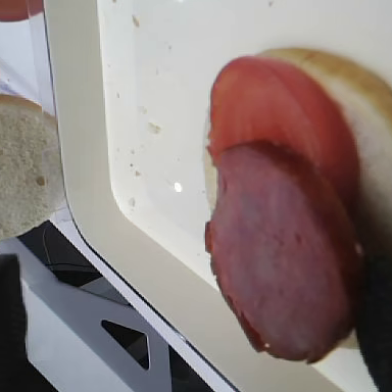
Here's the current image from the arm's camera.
Operator: Left or right of the gripper: the tomato at <271, 114>?
Robot: right
Operator: Left or right of the gripper: the patty at <286, 252>?
Robot: right
Operator: What distance along the pointing axis separates the jaws from the tomato at <271, 114>? (in cm) Leave out the unit.
Robot: 3.2
Operator: In the gripper's camera frame: up or down to point at the tomato at <271, 114>?
Robot: up
Operator: What distance along the pointing axis separates the jaws from the patty at <286, 252>? (in cm) Leave out the unit.
Robot: 0.9
